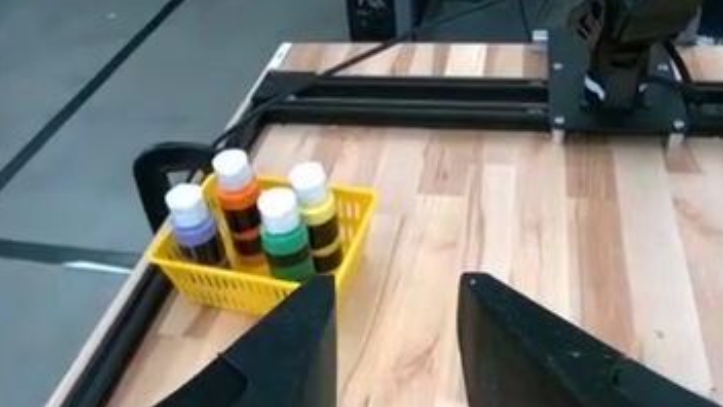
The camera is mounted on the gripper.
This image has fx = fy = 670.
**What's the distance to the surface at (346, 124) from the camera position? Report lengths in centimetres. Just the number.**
72.0

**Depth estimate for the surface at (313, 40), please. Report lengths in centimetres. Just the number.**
282.1

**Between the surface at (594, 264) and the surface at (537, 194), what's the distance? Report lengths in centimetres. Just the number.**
9.4

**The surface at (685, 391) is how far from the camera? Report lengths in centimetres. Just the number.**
6.8

